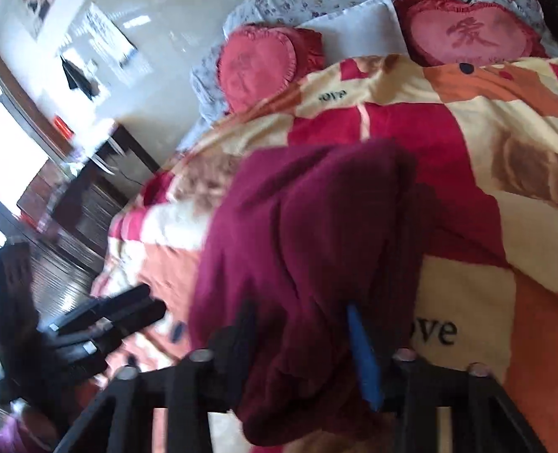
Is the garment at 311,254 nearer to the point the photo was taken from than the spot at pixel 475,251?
Yes
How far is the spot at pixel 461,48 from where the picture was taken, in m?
The depth is 0.394 m.
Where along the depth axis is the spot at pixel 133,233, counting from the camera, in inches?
Estimated at 19.2 in.
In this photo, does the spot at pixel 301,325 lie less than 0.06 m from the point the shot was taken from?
No
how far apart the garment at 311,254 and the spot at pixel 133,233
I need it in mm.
It's about 492 mm.
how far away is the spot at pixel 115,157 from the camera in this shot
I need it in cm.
It's 148.9 cm away.
